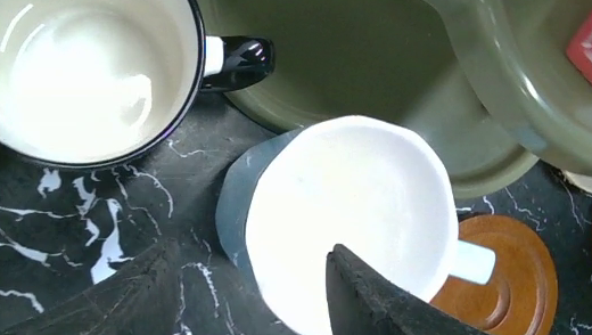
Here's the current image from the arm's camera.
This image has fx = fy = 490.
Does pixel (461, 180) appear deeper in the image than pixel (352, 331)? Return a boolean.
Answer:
true
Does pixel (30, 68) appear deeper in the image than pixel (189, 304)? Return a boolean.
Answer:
false
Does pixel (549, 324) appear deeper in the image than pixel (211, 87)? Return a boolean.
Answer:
true
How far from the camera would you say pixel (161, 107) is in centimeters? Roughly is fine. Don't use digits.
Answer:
eighteen centimetres
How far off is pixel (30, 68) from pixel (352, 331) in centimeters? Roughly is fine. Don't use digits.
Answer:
fourteen centimetres
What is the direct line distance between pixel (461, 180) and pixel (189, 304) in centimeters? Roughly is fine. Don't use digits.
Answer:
eighteen centimetres
